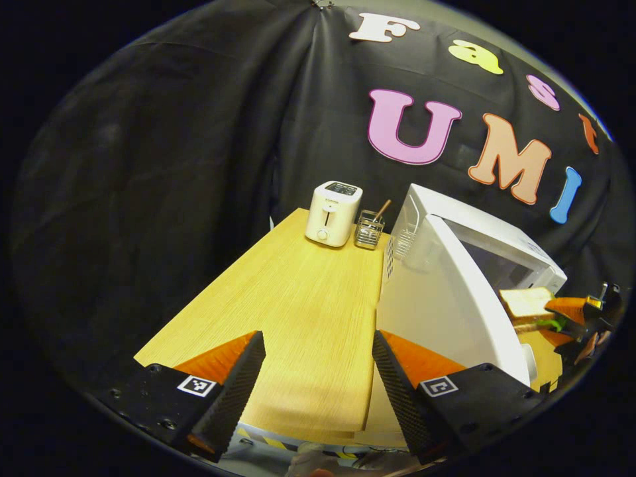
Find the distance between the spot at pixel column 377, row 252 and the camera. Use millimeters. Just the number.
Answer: 645
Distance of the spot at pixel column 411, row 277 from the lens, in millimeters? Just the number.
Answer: 285
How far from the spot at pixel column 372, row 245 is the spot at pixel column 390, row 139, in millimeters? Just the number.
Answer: 428
